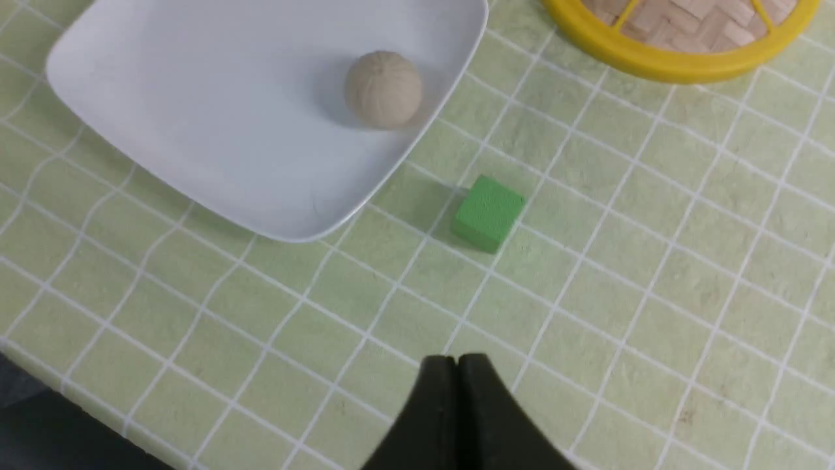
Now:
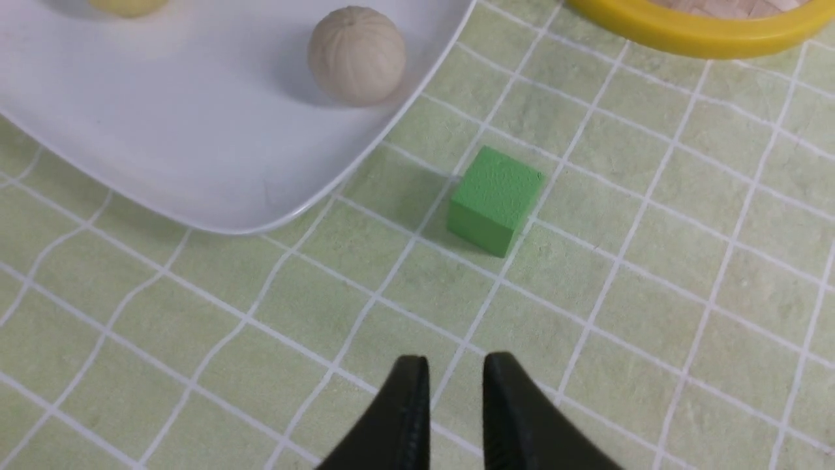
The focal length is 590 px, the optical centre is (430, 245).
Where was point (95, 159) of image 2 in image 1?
[183, 174]
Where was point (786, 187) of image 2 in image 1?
[720, 199]
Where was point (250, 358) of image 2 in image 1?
[307, 329]
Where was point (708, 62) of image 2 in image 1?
[673, 87]
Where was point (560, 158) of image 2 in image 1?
[542, 173]
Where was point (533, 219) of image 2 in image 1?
[518, 223]
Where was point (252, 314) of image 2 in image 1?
[306, 296]
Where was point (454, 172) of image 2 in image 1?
[458, 184]
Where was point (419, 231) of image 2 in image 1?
[429, 232]
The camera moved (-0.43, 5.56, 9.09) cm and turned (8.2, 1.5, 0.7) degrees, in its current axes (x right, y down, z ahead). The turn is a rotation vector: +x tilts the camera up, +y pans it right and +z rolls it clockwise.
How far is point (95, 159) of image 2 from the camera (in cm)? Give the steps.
Same point in image 1: (183, 174)
Lens distortion: small
Without the rotation = (183, 174) rotated by (-8.2, -1.5, -0.7) degrees = (166, 262)
Parallax in y = 262 - 159 = 103 px
Pixels from centre = 262 - 245 = 17 px
Depth = (focal length × move down - pixels from centre × move ahead) / parallax = (590 × 5.56 - 17 × 9.09) / 103 = (3280.4 - 154.53) / 103 = 3125.87 / 103 = 30.3 cm
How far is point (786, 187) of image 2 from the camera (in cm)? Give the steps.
Same point in image 1: (720, 199)
Lens distortion: small
Without the rotation = (720, 199) rotated by (-8.2, -1.5, -0.7) degrees = (701, 280)
Parallax in y = 280 - 187 = 93 px
Pixels from centre = 280 - 245 = 35 px
Depth = (focal length × move down - pixels from centre × move ahead) / parallax = (590 × 5.56 - 35 × 9.09) / 93 = (3280.4 - 318.15) / 93 = 2962.25 / 93 = 31.9 cm
